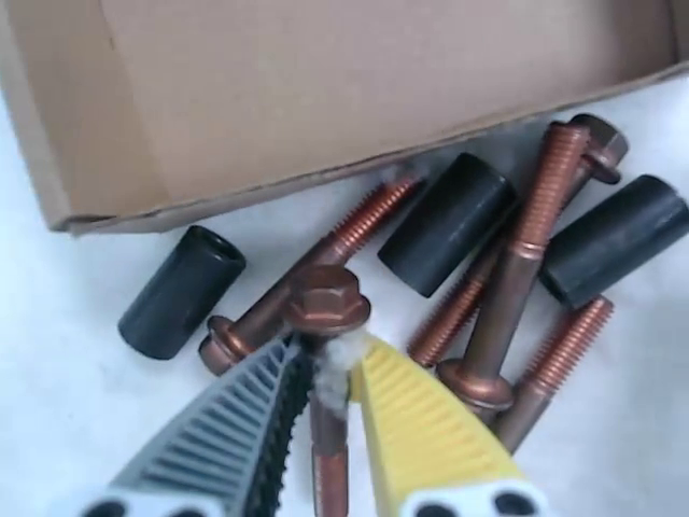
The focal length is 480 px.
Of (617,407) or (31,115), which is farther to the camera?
(617,407)

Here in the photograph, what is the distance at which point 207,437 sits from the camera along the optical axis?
9.2 centimetres

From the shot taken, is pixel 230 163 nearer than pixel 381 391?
No

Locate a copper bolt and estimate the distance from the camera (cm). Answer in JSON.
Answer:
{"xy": [325, 303], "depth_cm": 10.8}

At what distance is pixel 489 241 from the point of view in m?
0.136

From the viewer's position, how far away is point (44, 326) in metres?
0.153

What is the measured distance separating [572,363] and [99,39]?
0.157 m

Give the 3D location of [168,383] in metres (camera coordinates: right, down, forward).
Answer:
(-0.054, 0.038, 0.149)

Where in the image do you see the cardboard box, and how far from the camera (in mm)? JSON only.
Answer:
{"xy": [324, 75], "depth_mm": 139}

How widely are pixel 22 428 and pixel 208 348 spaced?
7.4 cm

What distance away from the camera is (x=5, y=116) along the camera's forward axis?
0.151 meters

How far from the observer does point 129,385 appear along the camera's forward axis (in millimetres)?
151

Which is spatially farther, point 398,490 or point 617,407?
point 617,407

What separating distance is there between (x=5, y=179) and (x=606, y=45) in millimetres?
180

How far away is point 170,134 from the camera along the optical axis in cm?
14.5

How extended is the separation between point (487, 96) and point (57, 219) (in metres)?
0.110

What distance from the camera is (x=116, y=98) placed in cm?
13.5

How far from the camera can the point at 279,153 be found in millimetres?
142

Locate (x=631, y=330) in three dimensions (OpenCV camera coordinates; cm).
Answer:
(7.8, 1.9, 13.4)
